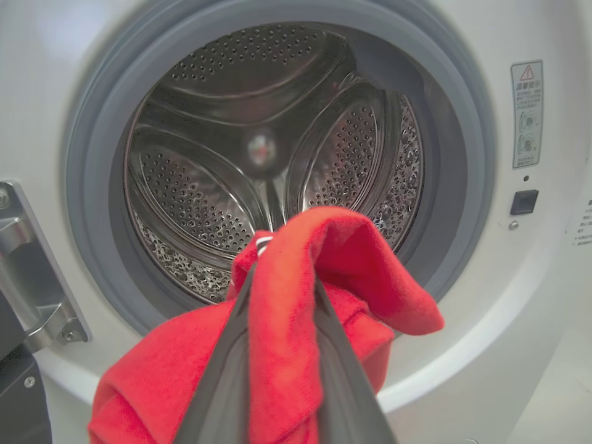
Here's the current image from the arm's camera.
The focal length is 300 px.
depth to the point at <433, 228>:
11 in.
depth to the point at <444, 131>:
9 in.
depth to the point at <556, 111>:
9 in.
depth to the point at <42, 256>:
8 in.
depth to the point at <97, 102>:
7 in.
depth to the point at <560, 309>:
12 in.
